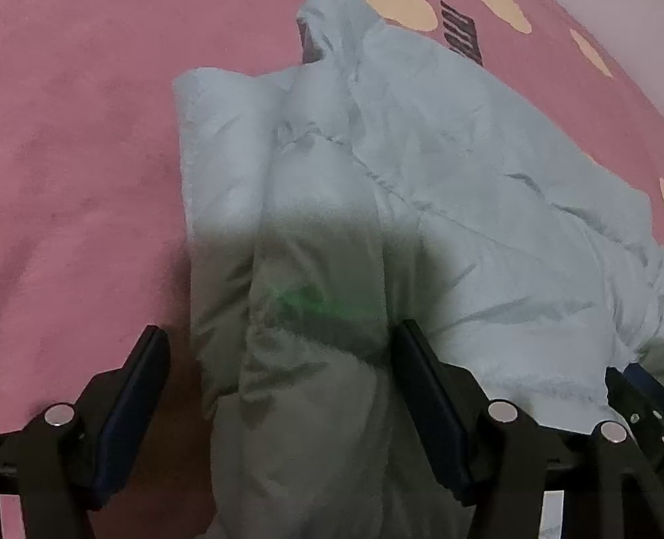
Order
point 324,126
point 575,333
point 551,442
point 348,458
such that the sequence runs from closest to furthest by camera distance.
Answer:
point 551,442, point 348,458, point 324,126, point 575,333

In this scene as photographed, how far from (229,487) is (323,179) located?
8.5 centimetres

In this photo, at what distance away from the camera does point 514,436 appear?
70mm

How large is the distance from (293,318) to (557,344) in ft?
0.370

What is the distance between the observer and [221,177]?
114mm

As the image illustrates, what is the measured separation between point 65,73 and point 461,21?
0.338 m

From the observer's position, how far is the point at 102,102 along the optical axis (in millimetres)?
139

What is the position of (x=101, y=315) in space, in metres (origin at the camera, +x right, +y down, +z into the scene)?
(-0.071, 0.016, 0.113)

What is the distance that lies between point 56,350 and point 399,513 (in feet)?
0.370

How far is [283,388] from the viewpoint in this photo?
95mm

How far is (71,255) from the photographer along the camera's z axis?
114mm

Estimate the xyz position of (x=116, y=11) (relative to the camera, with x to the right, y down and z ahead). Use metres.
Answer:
(-0.108, -0.132, 0.159)

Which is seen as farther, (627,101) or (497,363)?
(627,101)

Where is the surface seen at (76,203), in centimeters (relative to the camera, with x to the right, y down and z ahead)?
(-8.7, -2.1, 12.1)

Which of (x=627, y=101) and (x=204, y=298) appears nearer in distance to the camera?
(x=204, y=298)

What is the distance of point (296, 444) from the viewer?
90 mm

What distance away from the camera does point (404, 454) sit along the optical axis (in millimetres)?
109

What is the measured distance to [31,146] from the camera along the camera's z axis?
0.118m

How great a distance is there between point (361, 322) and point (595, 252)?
154 mm

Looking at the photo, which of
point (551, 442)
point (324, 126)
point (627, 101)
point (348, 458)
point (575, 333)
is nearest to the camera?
point (551, 442)

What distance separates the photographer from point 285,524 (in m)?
0.083

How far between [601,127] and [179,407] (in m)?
0.504

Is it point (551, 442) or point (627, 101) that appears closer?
point (551, 442)
